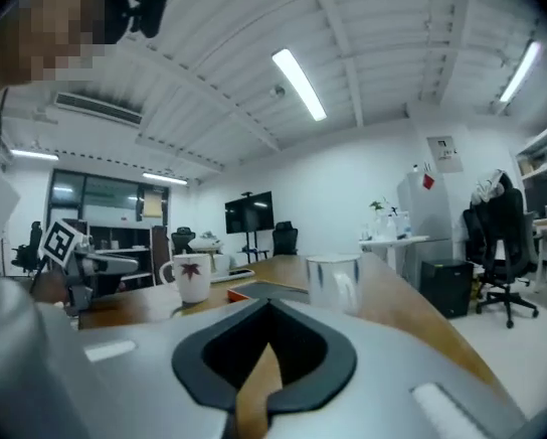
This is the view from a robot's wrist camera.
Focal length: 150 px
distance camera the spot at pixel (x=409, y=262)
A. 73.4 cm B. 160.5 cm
B
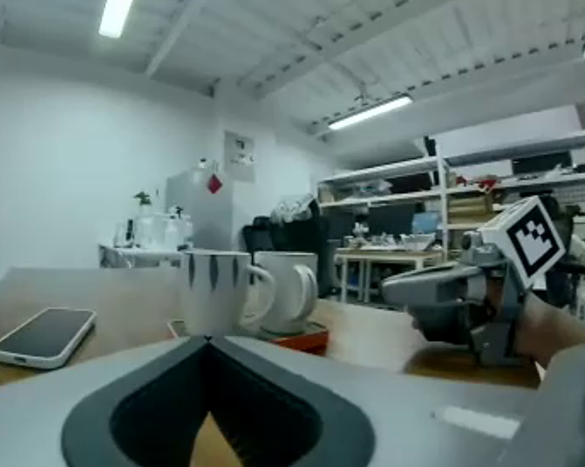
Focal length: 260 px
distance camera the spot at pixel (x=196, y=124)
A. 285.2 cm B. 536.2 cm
A
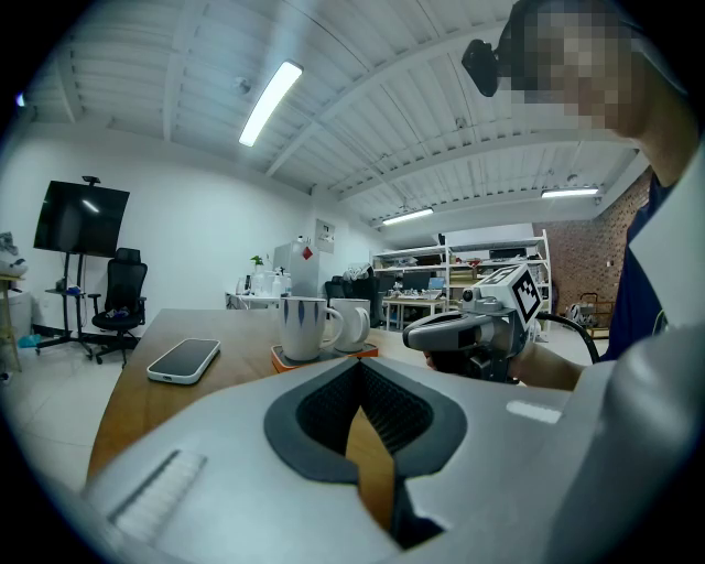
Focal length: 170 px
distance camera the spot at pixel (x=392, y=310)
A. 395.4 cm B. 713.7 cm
A
